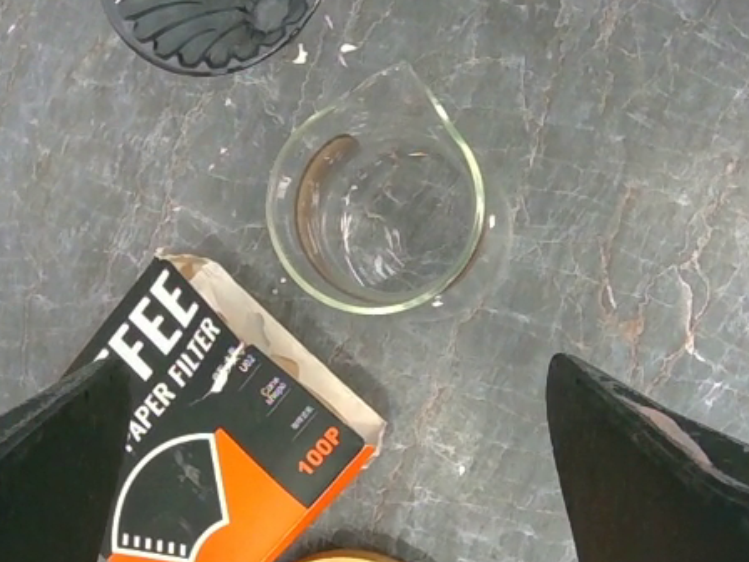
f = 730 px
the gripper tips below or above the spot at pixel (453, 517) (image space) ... above
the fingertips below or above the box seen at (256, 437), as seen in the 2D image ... above
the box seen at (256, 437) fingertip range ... 7 in
